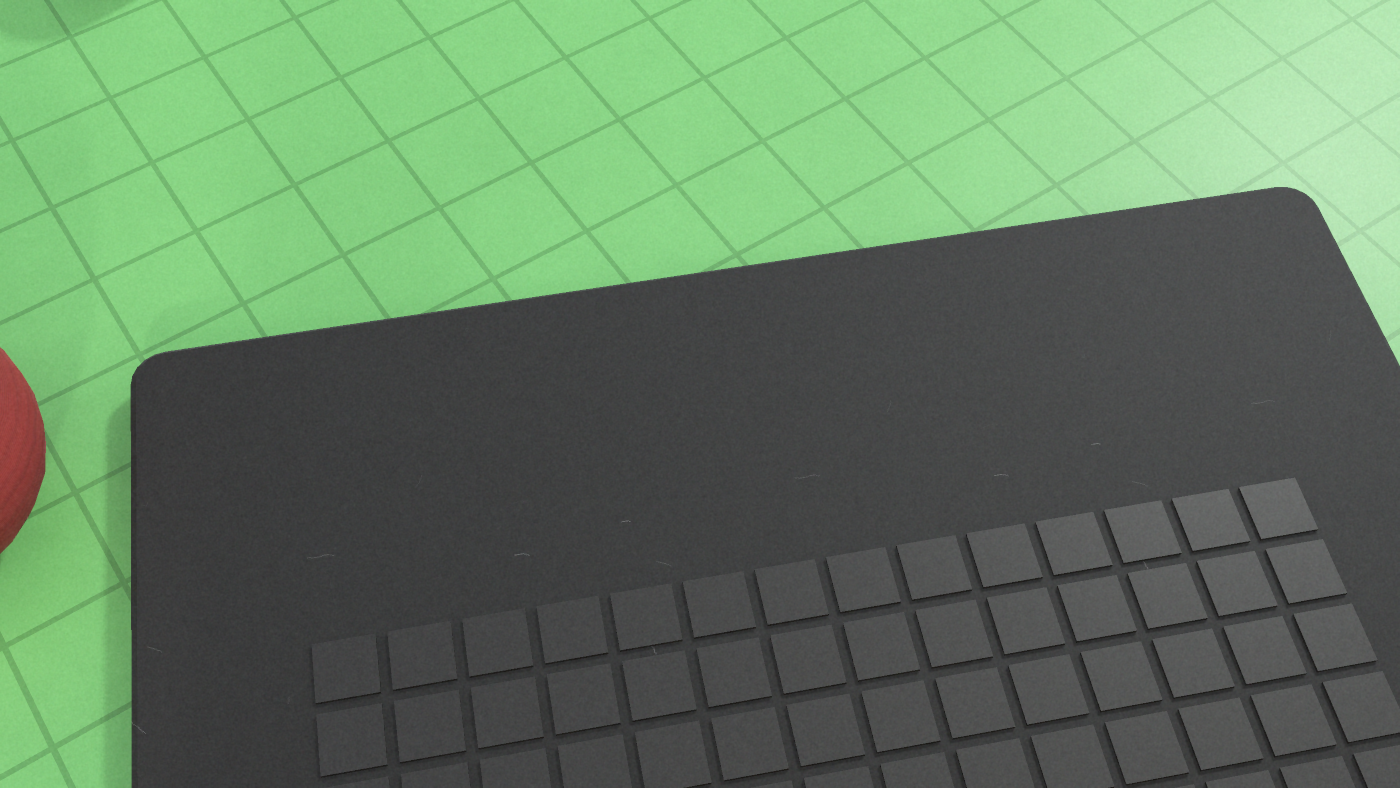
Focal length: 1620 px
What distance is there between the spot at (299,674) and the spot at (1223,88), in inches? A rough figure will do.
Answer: 14
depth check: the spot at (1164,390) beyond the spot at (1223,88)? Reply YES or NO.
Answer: NO
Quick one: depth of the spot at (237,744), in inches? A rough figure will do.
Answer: 16
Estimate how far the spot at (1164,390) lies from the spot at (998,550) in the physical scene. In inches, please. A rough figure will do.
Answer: 3
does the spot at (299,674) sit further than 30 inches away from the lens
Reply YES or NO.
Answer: NO
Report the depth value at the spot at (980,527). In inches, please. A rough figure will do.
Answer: 17
